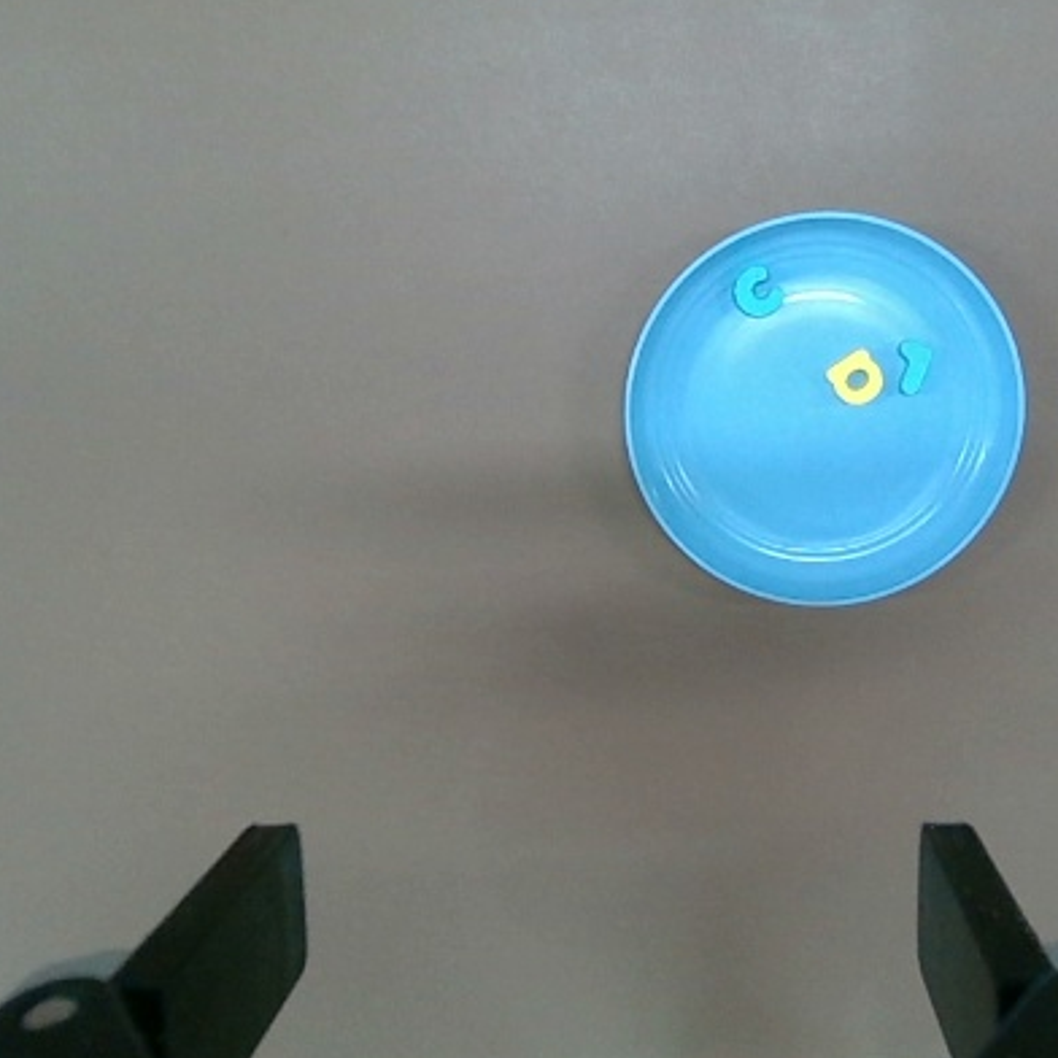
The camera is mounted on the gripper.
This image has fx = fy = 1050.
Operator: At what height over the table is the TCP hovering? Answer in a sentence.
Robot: To bring its tips level with the table, the hand must descend 386mm.
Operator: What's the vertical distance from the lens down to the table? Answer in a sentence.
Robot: The camera is 534mm above the table.
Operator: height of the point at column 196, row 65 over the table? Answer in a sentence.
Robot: The point at column 196, row 65 is 0mm above the table.
